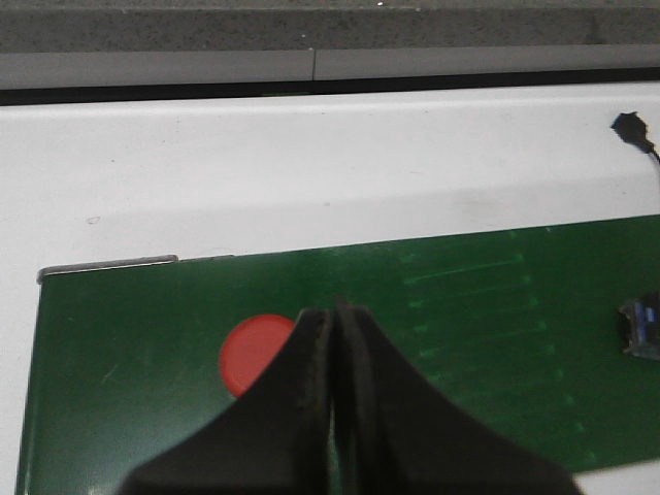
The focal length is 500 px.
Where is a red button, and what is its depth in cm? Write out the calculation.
Position in the image: (251, 345)
Opposite edges: (224, 382), (274, 314)
Size in pixels = sqrt((274 - 224)**2 + (382 - 314)**2) = 84 px
Real size ~ 4.3 cm
Distance = focal length * real size / size in pixels = 500 * 4.3 / 84 = 25.6 cm
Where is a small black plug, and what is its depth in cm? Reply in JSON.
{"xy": [629, 126], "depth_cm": 46.7}
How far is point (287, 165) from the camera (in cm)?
42.6
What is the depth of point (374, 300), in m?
0.305
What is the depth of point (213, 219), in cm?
39.6
